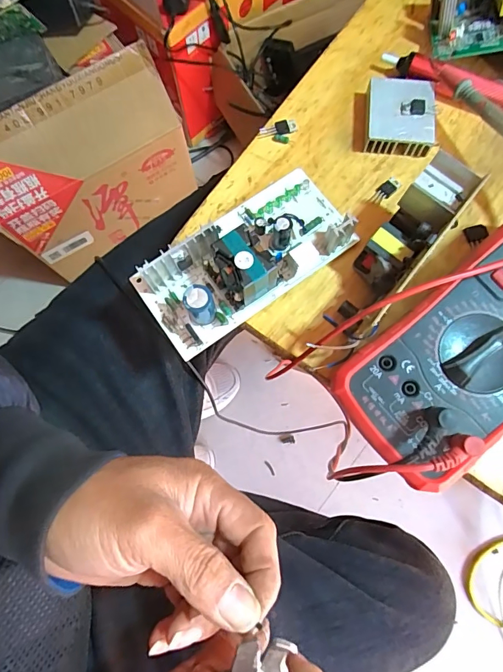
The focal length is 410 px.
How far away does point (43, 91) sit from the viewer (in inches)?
21.22

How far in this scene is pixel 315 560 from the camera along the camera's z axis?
39.6 cm

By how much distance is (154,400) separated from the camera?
1.205 ft

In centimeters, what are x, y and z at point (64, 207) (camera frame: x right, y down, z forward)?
(-29.1, -20.0, 64.4)

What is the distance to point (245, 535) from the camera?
0.701ft

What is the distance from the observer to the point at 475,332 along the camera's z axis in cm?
23.6

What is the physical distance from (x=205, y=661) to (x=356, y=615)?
0.193 m

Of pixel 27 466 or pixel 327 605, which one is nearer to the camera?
pixel 27 466

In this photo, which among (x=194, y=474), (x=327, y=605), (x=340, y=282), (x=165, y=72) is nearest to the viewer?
(x=194, y=474)

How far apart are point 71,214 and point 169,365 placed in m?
0.429

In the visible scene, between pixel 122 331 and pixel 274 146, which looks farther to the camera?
pixel 122 331

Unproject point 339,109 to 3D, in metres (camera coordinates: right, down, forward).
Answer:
(0.068, -0.177, 0.323)

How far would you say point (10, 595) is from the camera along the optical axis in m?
0.251

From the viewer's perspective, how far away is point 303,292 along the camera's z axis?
0.288 meters

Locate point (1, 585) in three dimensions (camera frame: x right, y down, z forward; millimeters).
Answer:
(-149, 149, 248)

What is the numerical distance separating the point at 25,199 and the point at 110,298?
0.345 meters

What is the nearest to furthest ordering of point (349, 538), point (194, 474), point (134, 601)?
point (194, 474), point (134, 601), point (349, 538)

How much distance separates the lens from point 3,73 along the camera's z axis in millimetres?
547

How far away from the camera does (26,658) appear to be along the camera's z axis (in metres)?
0.252

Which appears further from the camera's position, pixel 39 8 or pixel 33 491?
pixel 39 8

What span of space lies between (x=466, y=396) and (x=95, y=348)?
0.289 metres

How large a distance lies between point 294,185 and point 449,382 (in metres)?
0.169

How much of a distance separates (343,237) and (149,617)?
33.3 cm
